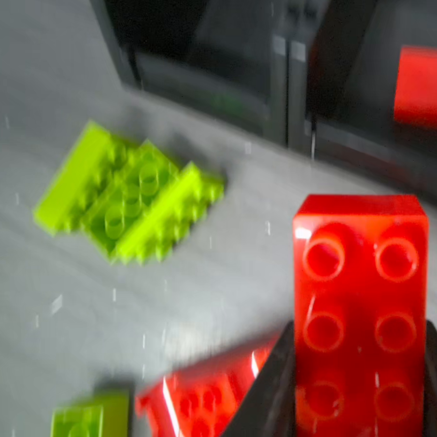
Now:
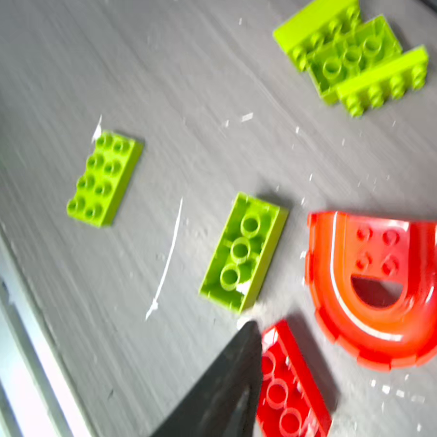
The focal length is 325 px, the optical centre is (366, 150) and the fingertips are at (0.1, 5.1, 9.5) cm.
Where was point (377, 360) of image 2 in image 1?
out of view
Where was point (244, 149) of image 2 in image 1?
[64, 342]
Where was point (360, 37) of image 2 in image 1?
[136, 172]
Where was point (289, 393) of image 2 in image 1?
out of view
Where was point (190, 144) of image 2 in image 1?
[2, 364]
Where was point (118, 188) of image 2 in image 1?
out of view
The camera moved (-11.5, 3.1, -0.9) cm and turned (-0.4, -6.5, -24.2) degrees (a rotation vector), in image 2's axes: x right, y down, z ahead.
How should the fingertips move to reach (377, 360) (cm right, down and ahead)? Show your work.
Match in image 1: out of view, so can't triangulate
Depth by eye ≈ 18.9 cm
Right of the camera ≈ 0.7 cm
Down from the camera ≈ 11.4 cm
From the fingertips = (right, down, depth) - fingertips = (0.7, 11.4, 18.9) - (0.1, 5.1, 9.5) = (0.6, 6.3, 9.4) cm
Between the fingers? no
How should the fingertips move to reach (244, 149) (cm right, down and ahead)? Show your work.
Match in image 1: (64, 342)
Lens distortion: small
Without the rotation = (64, 342) rotated by (0.4, 6.5, 24.2) degrees = (82, 201)
Shift in x = 82 - 244 = -162 px
Pixels from centre = 82 - 366 = -284 px
Depth = (focal length × move right - pixels from centre × move ahead) / shift = (325 × (-11.5) - (-284) × (-0.9)) / (-162) = (-3737.5 - 255.6) / (-162) = -3993.1 / (-162) = 24.6 cm
Right of the camera = (x - centre x) × depth / focal length = (244 - 366) × 24.6 / 325 = -9.2 cm
Down from the camera = (y - centre y) × depth / focal length = (149 - 150) × 24.6 / 325 = -0.1 cm
From the fingertips = (right, down, depth) - fingertips = (-9.2, -0.1, 24.6) - (0.1, 5.1, 9.5) = (-9.3, -5.2, 15.1) cm
Between the fingers? no
